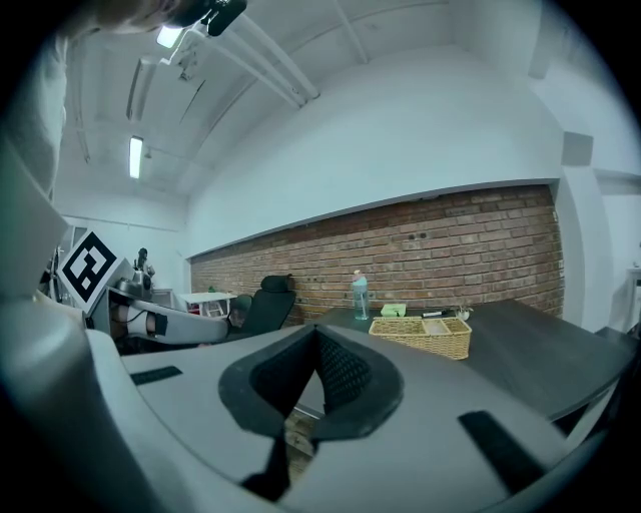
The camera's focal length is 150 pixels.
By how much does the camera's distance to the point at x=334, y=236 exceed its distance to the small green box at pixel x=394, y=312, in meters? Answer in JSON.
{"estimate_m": 0.396}
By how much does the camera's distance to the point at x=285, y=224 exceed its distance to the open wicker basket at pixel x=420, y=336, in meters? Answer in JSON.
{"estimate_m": 0.887}
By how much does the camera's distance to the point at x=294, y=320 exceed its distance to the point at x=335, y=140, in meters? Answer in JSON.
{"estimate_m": 0.265}
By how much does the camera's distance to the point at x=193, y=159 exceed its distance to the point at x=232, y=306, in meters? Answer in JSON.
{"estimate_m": 0.376}
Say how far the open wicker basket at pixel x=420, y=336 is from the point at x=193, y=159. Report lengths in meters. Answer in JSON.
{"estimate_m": 3.696}
